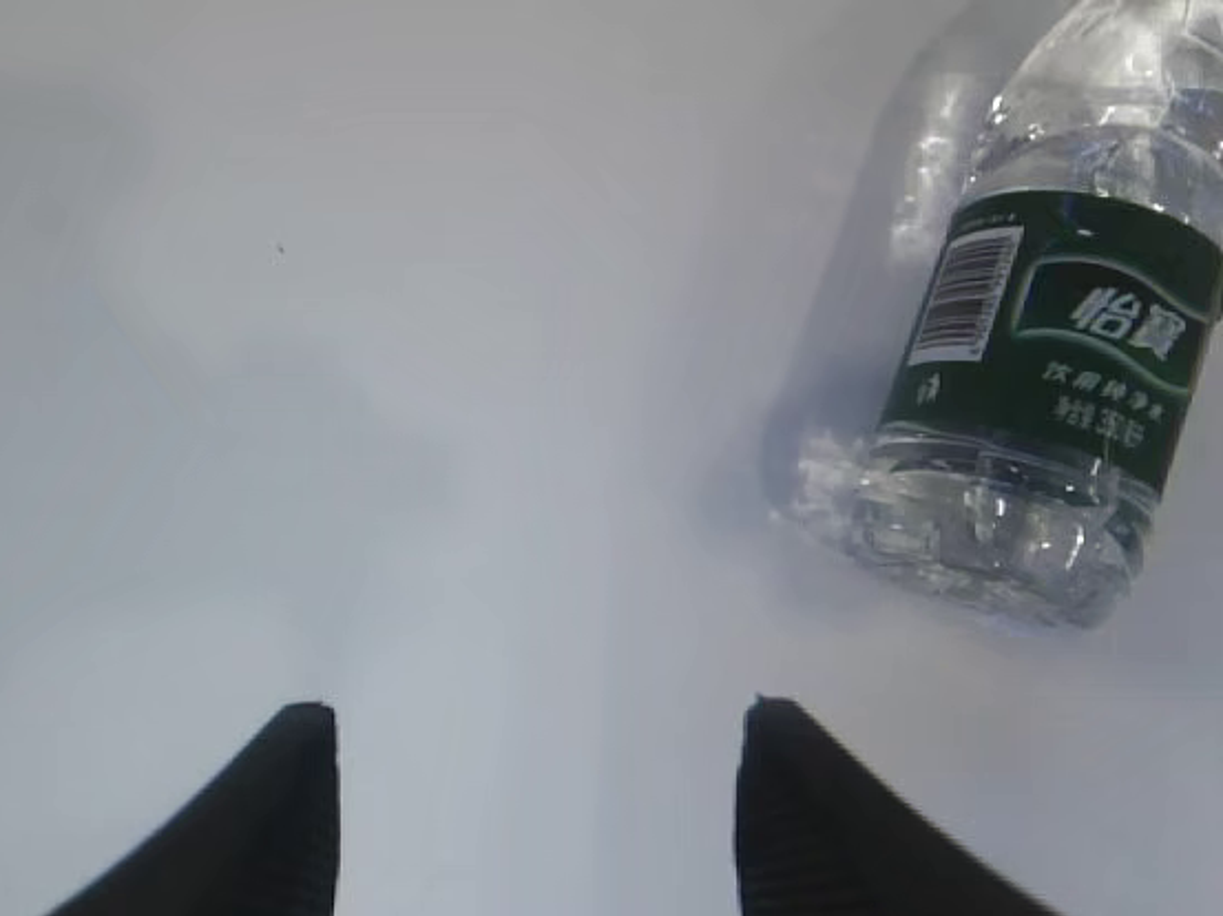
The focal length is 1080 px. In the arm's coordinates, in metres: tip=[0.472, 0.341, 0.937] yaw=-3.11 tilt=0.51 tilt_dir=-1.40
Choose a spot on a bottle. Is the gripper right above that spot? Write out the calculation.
Bottle: at (1018, 459)
Going straight down, the gripper lands at: (573, 706)
Gap right in the picture ≈ 0.092 m
Gap up in the picture ≈ 0.054 m
Picture right, in the arm's axes = (cos(yaw), sin(yaw)) = (cos(-3.11), sin(-3.11)) = (-1.000, -0.032)
Picture up, in the arm's axes = (-sin(yaw), cos(yaw)) = (0.032, -1.000)
Move = gap right × picture right + gap up × picture up = 0.092 × (-1.000, -0.032) + 0.054 × (0.032, -1.000) = (-0.090, -0.057) m
New position = tip + move = (0.472, 0.341) + (-0.090, -0.057) = (0.382, 0.284) m
Distance to move = √((-0.090)² + (-0.057)²) = 0.107 m
Lined up (within 0.02 m)? 0.107 ≥ 0.02, so no
